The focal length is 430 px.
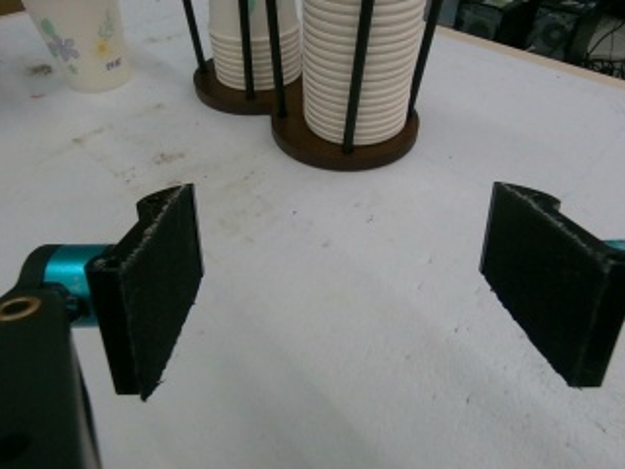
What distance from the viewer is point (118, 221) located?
0.247 meters

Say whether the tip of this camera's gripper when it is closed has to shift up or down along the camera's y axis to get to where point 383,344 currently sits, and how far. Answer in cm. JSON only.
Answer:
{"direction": "down", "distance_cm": 4.3}

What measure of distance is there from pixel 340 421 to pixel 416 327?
5.7cm

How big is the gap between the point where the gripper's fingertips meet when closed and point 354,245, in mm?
122

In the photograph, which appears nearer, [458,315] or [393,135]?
[458,315]

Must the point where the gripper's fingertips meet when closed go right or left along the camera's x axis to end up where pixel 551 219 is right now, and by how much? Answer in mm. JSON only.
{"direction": "right", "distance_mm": 41}

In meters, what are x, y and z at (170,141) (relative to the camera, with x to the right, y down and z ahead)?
(-0.103, -0.067, 0.307)

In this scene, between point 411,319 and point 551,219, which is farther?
point 411,319

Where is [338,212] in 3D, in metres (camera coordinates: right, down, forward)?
(0.016, -0.013, 0.252)

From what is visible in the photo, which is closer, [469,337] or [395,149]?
[469,337]

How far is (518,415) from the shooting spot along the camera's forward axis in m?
0.168

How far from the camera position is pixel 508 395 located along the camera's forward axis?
0.568 ft

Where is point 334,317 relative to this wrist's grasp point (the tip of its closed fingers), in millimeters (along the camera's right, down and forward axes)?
(3, 33, 88)

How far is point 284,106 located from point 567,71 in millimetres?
272

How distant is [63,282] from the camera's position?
0.081 m

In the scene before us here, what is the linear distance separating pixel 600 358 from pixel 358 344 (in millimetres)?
121

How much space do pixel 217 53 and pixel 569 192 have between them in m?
0.268

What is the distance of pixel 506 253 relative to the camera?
0.101m

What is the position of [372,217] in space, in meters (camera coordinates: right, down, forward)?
(0.035, -0.010, 0.248)

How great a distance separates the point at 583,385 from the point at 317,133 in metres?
0.236

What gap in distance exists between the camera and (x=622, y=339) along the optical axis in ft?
0.629

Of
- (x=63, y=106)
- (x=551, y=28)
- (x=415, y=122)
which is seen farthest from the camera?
(x=551, y=28)

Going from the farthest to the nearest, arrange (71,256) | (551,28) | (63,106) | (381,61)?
1. (551,28)
2. (63,106)
3. (381,61)
4. (71,256)

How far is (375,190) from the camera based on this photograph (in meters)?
0.267

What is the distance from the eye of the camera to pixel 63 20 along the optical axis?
0.316 meters

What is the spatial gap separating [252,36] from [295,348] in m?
0.230

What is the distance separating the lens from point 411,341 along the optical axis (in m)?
0.191
